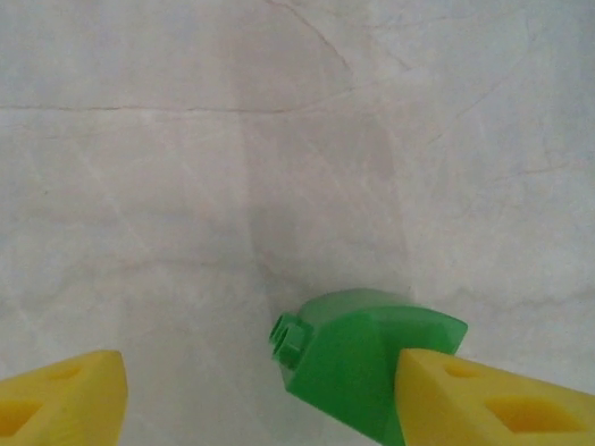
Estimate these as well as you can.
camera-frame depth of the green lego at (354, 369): Depth: 9.5 cm.
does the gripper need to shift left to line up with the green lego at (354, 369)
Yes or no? No.
